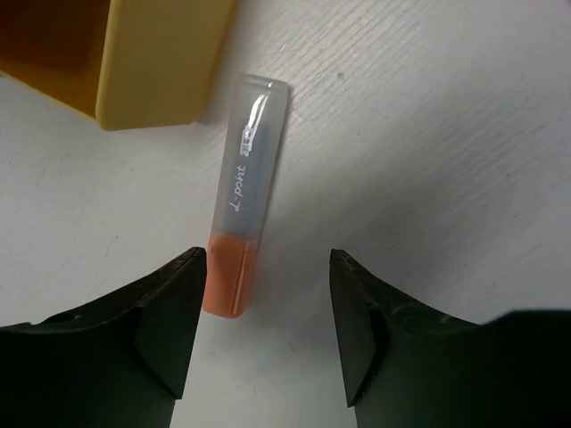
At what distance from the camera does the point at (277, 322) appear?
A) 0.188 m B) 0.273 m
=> A) 0.188 m
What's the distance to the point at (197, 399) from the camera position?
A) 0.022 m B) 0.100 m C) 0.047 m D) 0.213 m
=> D) 0.213 m
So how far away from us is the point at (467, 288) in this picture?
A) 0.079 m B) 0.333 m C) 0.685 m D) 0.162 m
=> D) 0.162 m
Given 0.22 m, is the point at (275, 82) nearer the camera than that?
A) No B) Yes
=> B) Yes
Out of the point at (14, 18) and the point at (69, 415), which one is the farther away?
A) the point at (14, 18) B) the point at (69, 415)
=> A) the point at (14, 18)
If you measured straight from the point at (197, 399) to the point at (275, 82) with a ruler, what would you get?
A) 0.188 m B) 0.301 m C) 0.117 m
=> A) 0.188 m
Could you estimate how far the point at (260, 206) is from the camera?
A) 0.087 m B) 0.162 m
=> B) 0.162 m
